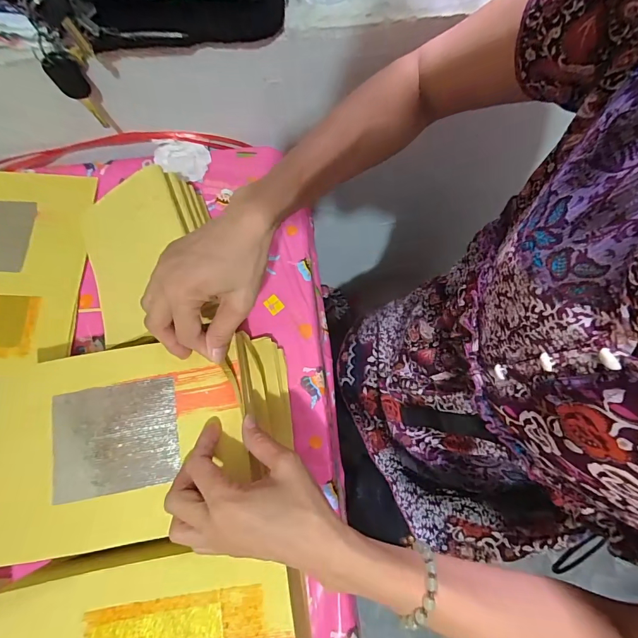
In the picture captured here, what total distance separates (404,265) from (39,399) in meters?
0.843

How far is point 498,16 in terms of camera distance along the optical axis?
0.271 meters

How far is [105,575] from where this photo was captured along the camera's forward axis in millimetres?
299

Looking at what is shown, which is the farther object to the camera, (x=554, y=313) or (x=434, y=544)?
(x=434, y=544)

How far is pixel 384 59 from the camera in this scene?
1.306 ft

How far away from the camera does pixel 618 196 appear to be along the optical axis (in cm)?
19.2

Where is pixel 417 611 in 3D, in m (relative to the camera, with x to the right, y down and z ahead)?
(0.066, 0.196, 0.248)

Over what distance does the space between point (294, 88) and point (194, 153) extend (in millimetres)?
150

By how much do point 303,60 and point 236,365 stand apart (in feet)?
1.071

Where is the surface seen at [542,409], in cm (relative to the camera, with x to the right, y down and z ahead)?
(15.6, 6.3, 25.8)

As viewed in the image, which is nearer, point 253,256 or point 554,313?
point 554,313

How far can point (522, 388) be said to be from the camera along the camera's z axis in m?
0.282

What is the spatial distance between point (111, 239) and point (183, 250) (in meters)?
0.156

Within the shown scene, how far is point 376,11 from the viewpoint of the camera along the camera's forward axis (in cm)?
36.1

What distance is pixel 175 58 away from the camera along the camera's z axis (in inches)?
14.74

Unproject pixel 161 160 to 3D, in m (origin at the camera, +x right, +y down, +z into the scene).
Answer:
(-0.198, -0.199, 0.464)

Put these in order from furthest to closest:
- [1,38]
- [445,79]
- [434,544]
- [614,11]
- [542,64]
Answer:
[434,544], [1,38], [445,79], [542,64], [614,11]

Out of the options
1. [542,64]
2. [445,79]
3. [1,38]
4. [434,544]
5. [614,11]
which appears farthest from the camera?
[434,544]

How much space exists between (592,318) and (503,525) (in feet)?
1.063

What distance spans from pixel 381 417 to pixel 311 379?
0.185 metres

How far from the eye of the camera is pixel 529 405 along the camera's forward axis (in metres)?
0.274

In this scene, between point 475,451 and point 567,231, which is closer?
point 567,231

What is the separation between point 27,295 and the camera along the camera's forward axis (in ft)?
1.425
